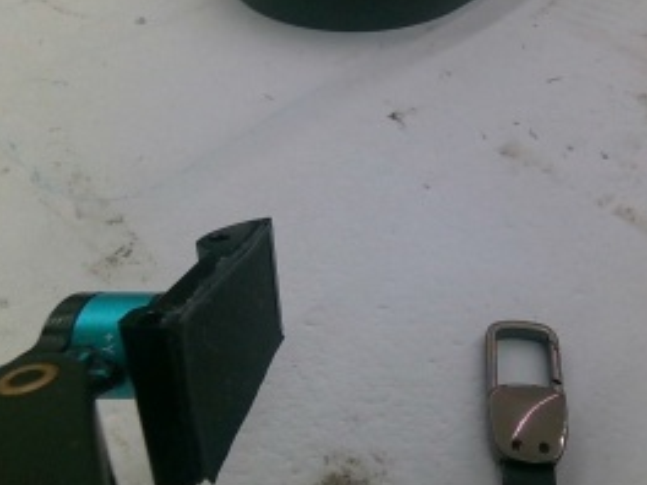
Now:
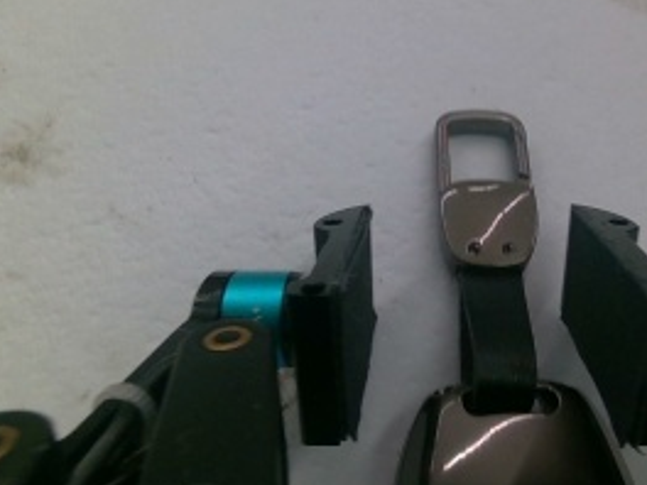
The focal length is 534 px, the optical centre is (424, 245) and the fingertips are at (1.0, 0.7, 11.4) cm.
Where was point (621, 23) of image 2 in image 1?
[638, 245]
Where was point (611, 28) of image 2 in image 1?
[630, 249]
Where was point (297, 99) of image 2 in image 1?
[376, 299]
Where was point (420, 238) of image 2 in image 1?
[470, 428]
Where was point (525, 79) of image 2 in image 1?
[559, 292]
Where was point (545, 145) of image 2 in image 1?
[574, 350]
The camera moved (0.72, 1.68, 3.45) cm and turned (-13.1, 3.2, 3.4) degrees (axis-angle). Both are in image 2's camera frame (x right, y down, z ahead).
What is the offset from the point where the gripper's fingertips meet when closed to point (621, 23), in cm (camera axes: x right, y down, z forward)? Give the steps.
Same point in image 1: (638, 245)
Lens distortion: small
Without the rotation = (638, 245) rotated by (13.1, -3.2, -3.4) degrees = (606, 110)
Shift in y = 110 - 23 = 87 px
Pixels from centre = 110 - 245 = -135 px
Depth = (focal length * move down - pixels from centre * move ahead) / shift = (534 * 1.68 - (-135) * 3.45) / 87 = (897.12 - (-465.75)) / 87 = 1362.87 / 87 = 15.7 cm
Right of the camera = (x - centre x) * depth / focal length = (621 - 424) * 15.7 / 534 = 5.8 cm
Down from the camera = (y - centre y) * depth / focal length = (23 - 245) * 15.7 / 534 = -6.5 cm
From the fingertips = (right, down, depth) - fingertips = (5.8, -6.5, 15.7) - (1.0, 0.7, 11.4) = (4.8, -7.2, 4.3) cm
Would closing now pinch that exact spot? no
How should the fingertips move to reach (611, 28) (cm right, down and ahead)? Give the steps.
Same point in image 1: (630, 249)
Lens distortion: small
Without the rotation = (630, 249) rotated by (13.1, -3.2, -3.4) degrees = (598, 115)
Shift in y = 115 - 28 = 87 px
Pixels from centre = 115 - 245 = -130 px
Depth = (focal length * move down - pixels from centre * move ahead) / shift = (534 * 1.68 - (-130) * 3.45) / 87 = (897.12 - (-448.5)) / 87 = 1345.62 / 87 = 15.5 cm
Right of the camera = (x - centre x) * depth / focal length = (611 - 424) * 15.5 / 534 = 5.4 cm
Down from the camera = (y - centre y) * depth / focal length = (28 - 245) * 15.5 / 534 = -6.3 cm
From the fingertips = (right, down, depth) - fingertips = (5.4, -6.3, 15.5) - (1.0, 0.7, 11.4) = (4.4, -7.0, 4.1) cm
Would closing now pinch that exact spot? no
